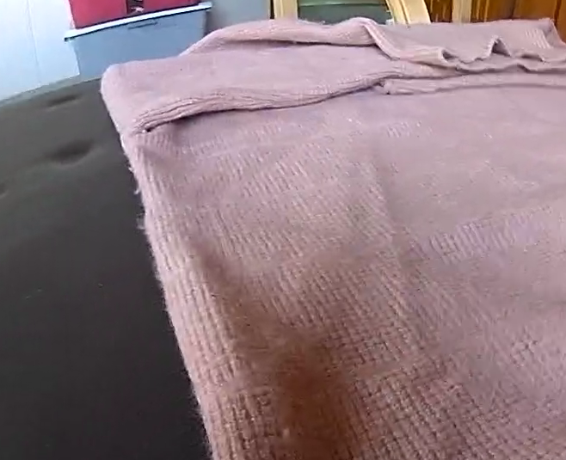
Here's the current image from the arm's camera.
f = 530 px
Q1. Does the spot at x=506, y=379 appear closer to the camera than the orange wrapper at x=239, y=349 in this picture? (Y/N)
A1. not in the image

Q2. The pink sweater at x=473, y=279 is how far from the camera (inches)? Round it. Digits only.
A2. 8

